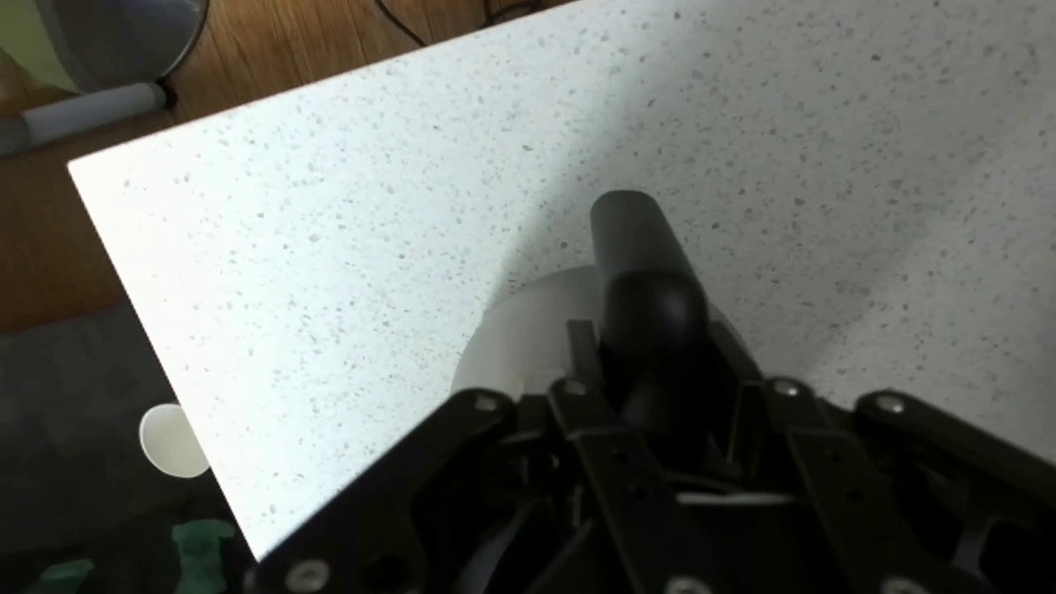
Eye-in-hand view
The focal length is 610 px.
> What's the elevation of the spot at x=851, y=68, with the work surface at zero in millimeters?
Its height is 0 mm.
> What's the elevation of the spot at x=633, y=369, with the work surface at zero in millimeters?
It's 161 mm up.
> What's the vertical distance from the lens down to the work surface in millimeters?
It's 298 mm up.
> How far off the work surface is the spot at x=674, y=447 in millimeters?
Its height is 163 mm.
